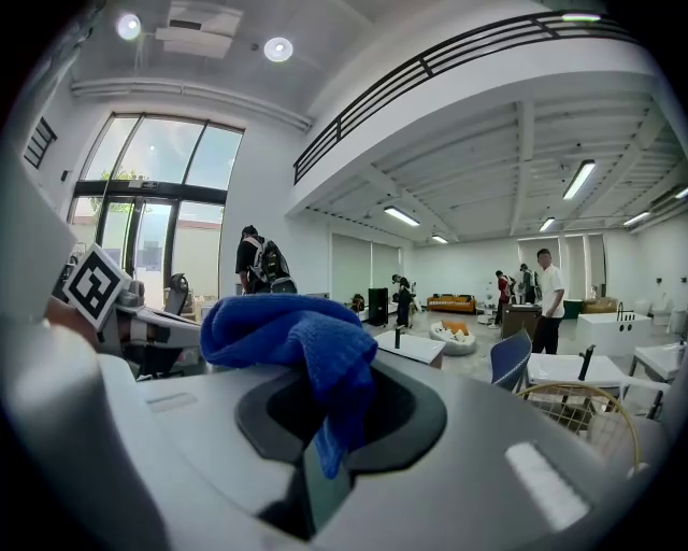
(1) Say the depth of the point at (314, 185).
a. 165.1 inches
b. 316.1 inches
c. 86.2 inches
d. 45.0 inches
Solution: c
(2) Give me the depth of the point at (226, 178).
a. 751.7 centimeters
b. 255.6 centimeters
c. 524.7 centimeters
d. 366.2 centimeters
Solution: b
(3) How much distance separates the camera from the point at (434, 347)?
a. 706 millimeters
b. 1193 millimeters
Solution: b
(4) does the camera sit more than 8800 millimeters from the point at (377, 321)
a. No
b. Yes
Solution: a
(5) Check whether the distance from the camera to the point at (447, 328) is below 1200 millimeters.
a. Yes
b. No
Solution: b
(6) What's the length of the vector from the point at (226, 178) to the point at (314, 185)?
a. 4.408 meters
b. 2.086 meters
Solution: b
